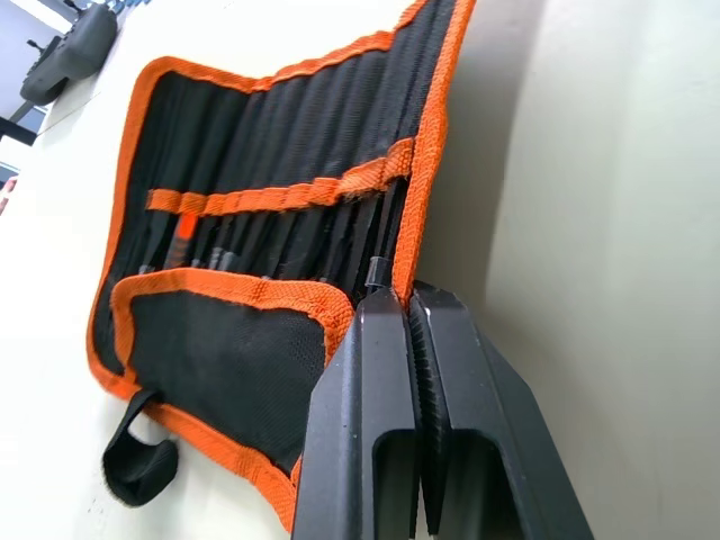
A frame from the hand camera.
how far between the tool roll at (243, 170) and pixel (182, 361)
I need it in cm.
About 8 cm apart.
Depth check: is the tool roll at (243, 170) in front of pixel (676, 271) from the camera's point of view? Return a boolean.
false
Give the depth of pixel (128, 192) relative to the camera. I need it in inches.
8 in or so.
